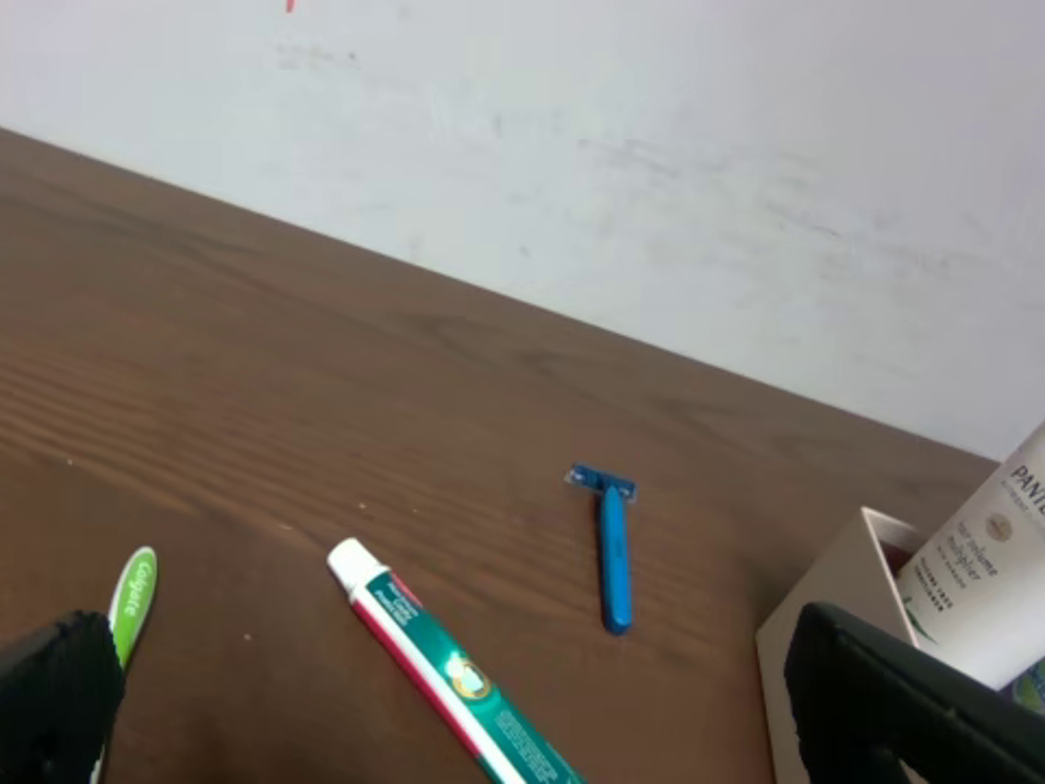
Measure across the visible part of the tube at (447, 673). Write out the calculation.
True size ≈ 2.1 cm
Edges: (425, 694), (467, 656)
Apparent size = √((467 − 425)² + (694 − 656)²) = 57 px
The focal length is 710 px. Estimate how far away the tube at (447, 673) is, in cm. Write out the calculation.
Depth = focal length × true size ÷ apparent size = 710 × 2.1 ÷ 57 = 26.2 cm
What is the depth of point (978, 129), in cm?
49.9
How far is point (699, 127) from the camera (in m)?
0.52
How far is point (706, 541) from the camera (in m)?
0.41
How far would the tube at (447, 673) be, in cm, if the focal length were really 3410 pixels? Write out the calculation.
Depth = focal length × true size ÷ apparent size = 3410 × 2.1 ÷ 57 = 125.6 cm
